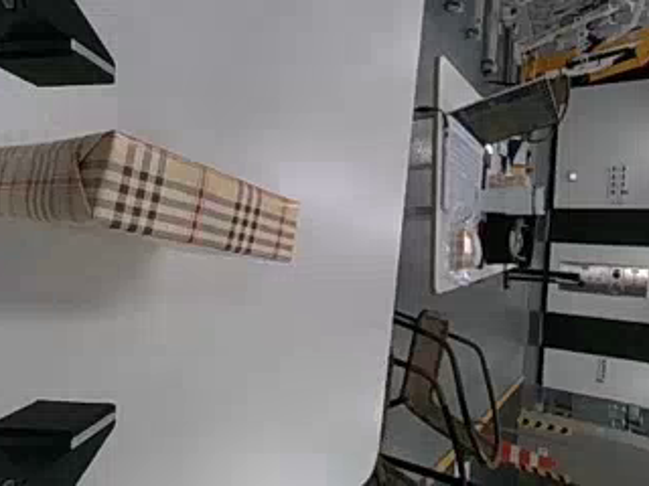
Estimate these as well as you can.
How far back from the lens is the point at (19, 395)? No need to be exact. About 211 millimeters.
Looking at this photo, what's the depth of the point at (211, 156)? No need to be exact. Somewhere near 309 millimeters.
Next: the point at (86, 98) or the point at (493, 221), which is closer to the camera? The point at (86, 98).
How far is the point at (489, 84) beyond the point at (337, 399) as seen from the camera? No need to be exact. About 3764 millimeters further away.
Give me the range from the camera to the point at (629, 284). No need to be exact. Maybe 6640 millimeters.
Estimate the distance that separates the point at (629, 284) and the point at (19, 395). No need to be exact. Roughly 8044 millimeters in a straight line.
